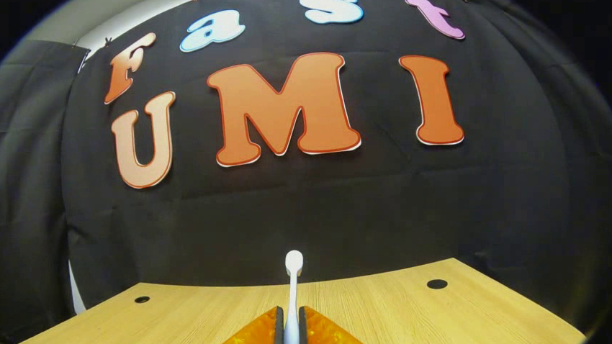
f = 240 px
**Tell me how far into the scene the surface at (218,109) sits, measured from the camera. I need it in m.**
The distance between the lens and the surface at (218,109) is 0.533 m.

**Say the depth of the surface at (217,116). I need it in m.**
Relative to the camera, the surface at (217,116) sits at a depth of 0.534 m.

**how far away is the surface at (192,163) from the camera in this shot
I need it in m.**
Measured from the camera, the surface at (192,163) is 0.542 m away.

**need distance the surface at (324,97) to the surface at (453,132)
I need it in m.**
The 3D distance between the surface at (324,97) and the surface at (453,132) comes to 0.357 m.

